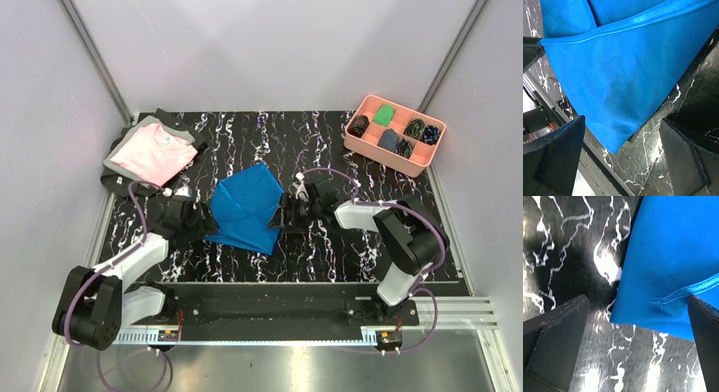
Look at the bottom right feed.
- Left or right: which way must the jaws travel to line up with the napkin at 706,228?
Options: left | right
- right
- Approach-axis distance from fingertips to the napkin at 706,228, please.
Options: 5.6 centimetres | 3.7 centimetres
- 5.6 centimetres
